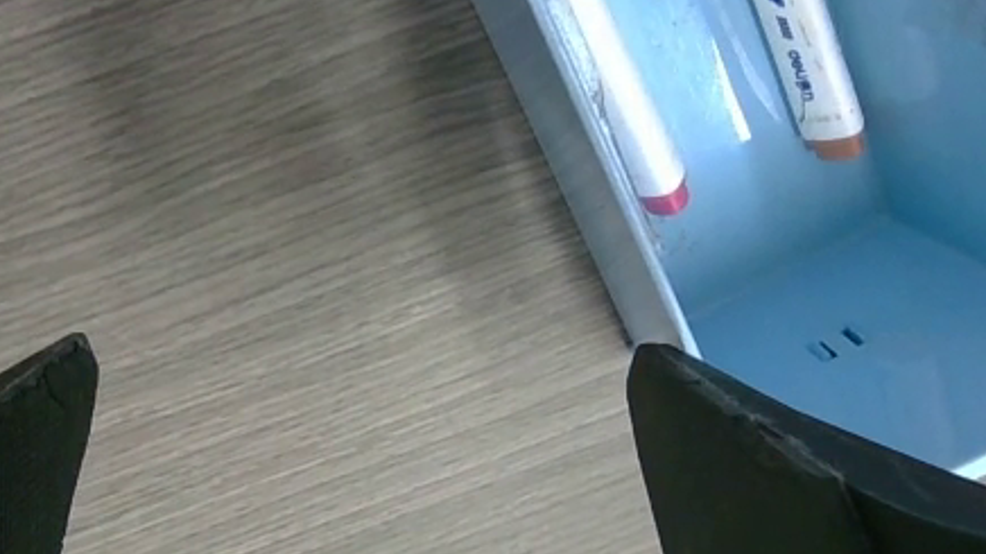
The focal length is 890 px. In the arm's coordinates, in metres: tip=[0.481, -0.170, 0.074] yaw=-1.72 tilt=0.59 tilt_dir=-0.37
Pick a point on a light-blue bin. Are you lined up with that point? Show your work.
Light-blue bin: at (914, 292)
Spot straight below the gripper: (337, 253)
Gap right in the picture ≈ 0.115 m
Gap up in the picture ≈ -0.001 m
Picture right, in the arm's axes = (cos(yaw), sin(yaw)) = (cos(-1.72), sin(-1.72)) = (-0.149, -0.989)
Picture up, in the arm's axes = (-sin(yaw), cos(yaw)) = (0.989, -0.149)
Move = gap right × picture right + gap up × picture up = 0.115 × (-0.149, -0.989) + (-0.001) × (0.989, -0.149) = (-0.018, -0.114) m
New position = tip + move = (0.481, -0.170) + (-0.018, -0.114) = (0.463, -0.284) m
Distance to move = √((-0.018)² + (-0.114)²) = 0.115 m
Lined up (within 0.02 m)? 0.115 ≥ 0.02, so no
